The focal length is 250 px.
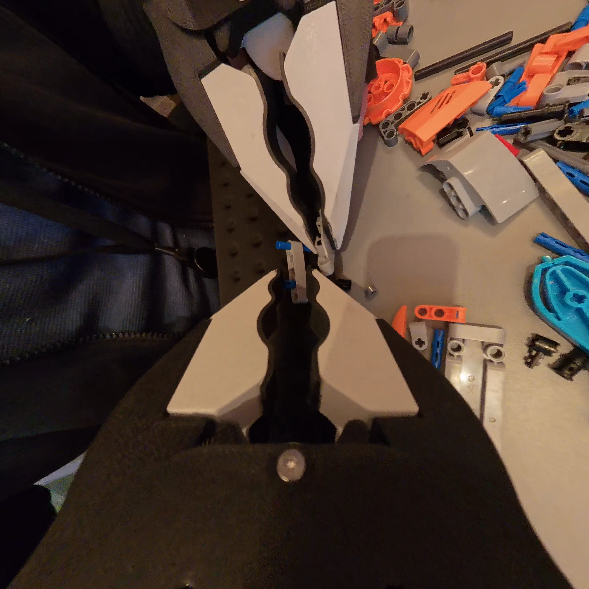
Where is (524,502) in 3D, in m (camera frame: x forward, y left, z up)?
(0.112, -0.105, -0.095)

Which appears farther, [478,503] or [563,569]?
[563,569]

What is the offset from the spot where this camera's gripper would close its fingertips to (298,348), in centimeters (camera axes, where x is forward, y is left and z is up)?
(0.8, -0.2, -5.0)

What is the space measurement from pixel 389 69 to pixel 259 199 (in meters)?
0.12

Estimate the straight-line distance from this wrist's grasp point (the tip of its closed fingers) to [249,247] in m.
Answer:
0.06

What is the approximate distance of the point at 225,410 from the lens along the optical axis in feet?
0.21

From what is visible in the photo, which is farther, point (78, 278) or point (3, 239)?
point (78, 278)

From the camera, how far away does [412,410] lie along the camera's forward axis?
0.06 metres

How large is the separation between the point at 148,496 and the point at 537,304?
15.3 cm

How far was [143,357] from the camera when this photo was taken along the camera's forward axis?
181 millimetres

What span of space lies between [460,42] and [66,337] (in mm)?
308

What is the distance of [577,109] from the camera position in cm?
11.1

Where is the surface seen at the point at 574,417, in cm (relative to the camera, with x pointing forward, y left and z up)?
(10.7, -12.2, -5.3)

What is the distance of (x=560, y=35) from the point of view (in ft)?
0.39

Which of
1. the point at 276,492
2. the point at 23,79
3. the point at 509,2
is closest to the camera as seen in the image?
the point at 276,492

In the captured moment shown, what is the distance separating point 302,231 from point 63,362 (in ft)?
0.55

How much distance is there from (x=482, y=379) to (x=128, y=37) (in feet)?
1.28

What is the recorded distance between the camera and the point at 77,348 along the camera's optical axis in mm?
160

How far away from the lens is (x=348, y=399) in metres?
0.07

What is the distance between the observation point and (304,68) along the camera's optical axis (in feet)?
0.34

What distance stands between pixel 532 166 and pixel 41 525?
1.354ft

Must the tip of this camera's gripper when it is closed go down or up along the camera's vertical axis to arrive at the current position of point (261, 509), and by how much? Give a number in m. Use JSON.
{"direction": "down", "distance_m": 0.053}

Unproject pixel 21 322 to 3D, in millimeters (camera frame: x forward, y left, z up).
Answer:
(151, 166, -17)

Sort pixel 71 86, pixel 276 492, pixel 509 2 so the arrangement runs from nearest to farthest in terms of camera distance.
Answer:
pixel 276 492 < pixel 509 2 < pixel 71 86

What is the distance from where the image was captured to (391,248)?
6.11 inches

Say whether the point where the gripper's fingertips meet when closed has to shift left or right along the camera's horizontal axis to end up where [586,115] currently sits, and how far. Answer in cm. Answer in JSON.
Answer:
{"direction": "right", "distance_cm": 12.7}

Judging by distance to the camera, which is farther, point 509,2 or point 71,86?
point 71,86
